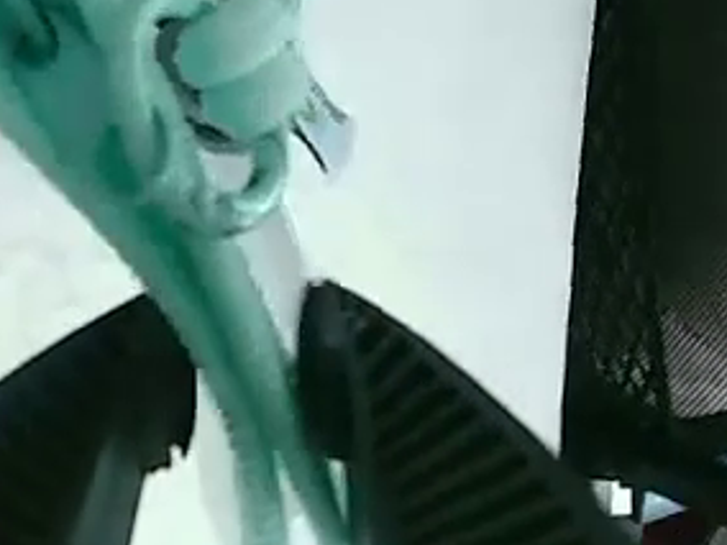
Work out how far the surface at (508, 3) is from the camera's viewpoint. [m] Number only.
0.491
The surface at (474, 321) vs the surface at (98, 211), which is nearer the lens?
surface at (98, 211)
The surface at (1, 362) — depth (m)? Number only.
0.346
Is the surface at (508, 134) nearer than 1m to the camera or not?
Yep
